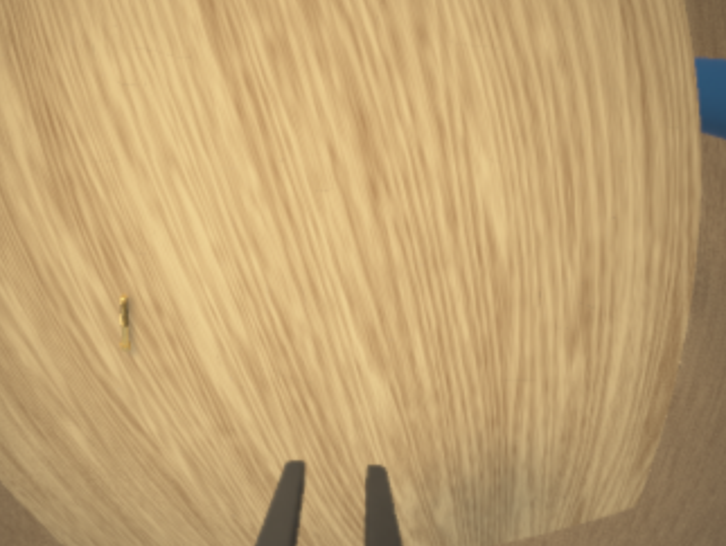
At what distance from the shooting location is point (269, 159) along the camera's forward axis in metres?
0.17

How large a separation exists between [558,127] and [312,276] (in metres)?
0.12

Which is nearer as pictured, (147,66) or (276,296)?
(147,66)

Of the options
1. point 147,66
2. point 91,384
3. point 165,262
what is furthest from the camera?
point 91,384

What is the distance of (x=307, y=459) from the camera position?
238 mm

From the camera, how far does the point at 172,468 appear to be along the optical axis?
248 millimetres

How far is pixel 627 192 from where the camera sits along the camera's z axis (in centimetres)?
16.9

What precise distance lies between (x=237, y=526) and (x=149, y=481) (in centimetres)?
7.5

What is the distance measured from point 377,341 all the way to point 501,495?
0.503 ft

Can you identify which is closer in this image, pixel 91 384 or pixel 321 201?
pixel 321 201

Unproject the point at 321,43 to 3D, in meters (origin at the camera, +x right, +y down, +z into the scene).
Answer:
(-0.014, -0.087, 0.148)

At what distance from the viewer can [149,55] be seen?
147 mm

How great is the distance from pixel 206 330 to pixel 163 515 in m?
0.19

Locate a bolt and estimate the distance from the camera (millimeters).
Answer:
[125, 323], 195 millimeters

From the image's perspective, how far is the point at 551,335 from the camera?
200 mm

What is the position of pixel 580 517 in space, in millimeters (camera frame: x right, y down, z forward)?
(174, 186, 271)

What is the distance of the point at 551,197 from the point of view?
0.17 meters

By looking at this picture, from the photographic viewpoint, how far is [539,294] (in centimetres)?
19.1
